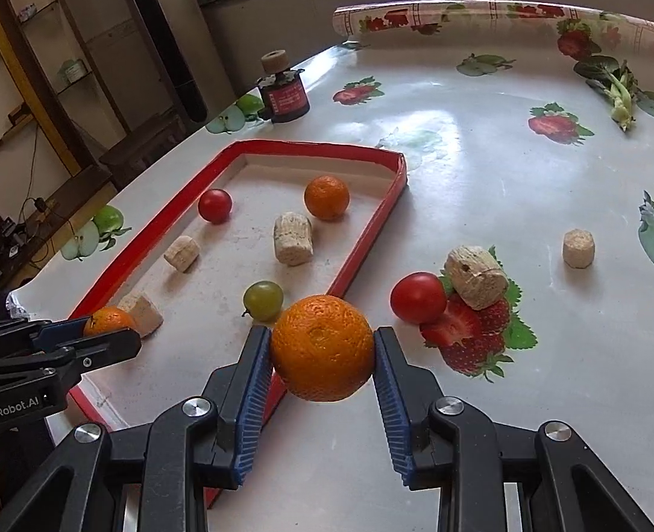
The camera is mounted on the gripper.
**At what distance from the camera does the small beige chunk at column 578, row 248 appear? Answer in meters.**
0.205 m.

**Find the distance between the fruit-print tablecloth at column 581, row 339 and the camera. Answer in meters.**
0.185 m.

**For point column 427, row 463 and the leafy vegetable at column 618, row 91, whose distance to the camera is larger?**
The leafy vegetable at column 618, row 91.

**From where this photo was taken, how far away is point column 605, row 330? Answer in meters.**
0.182 m.

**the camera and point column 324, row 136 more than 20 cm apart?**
Yes.

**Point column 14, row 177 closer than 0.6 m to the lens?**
No.

